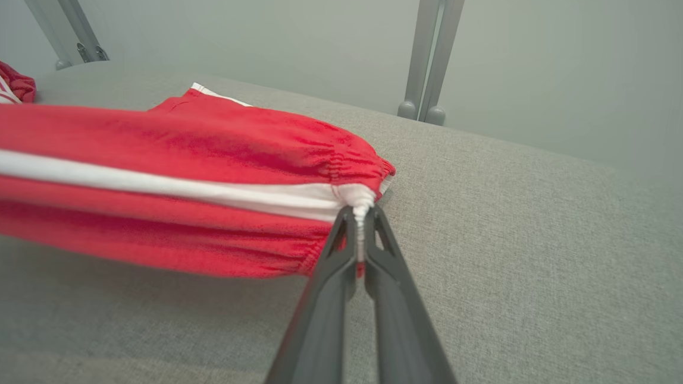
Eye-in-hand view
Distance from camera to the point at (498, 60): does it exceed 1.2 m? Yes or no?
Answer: no
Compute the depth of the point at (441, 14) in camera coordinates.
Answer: about 0.526 m
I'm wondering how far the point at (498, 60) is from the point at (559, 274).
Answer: about 0.464 m
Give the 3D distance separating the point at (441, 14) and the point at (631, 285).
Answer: about 0.511 m
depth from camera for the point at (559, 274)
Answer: about 0.216 m
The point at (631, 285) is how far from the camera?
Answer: about 0.211 m
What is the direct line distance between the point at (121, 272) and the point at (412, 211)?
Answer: about 0.228 m
